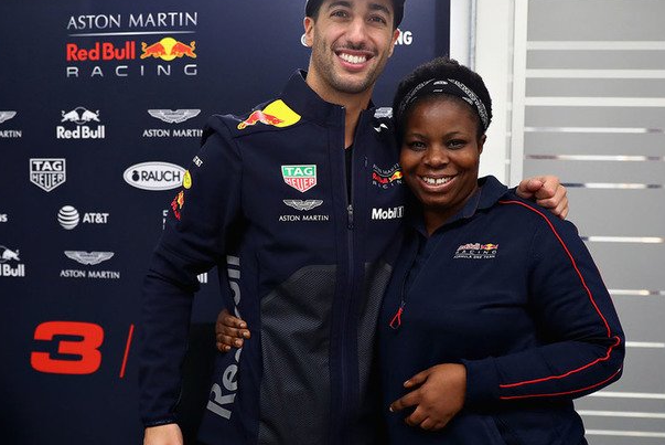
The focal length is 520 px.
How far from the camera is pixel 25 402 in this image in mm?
2168

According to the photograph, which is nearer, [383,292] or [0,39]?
[383,292]

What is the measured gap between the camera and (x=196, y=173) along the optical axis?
1.23m

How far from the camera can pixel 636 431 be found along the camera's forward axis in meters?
2.03

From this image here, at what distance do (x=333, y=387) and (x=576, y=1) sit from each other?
1708 millimetres

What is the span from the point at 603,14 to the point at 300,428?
6.03 ft

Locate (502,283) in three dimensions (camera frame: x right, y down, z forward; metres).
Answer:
(0.36, 0.13, 1.09)

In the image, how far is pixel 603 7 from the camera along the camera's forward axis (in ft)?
6.35

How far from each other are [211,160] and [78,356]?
4.32ft

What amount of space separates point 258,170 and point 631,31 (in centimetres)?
162

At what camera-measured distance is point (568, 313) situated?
1.05 metres

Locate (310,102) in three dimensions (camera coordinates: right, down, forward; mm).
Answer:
(-51, -286, 1239)

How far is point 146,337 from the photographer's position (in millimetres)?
1230

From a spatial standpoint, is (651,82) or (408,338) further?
(651,82)

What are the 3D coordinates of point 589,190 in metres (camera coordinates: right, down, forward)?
(1.01, -0.13, 2.00)

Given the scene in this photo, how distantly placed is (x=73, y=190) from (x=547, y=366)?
184 cm

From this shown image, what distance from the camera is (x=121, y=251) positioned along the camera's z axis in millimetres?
2074

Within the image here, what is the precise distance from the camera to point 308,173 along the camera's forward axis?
4.01 ft

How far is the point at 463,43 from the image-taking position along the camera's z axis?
1.97m

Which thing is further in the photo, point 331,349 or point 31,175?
point 31,175

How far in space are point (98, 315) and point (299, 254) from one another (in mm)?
1265
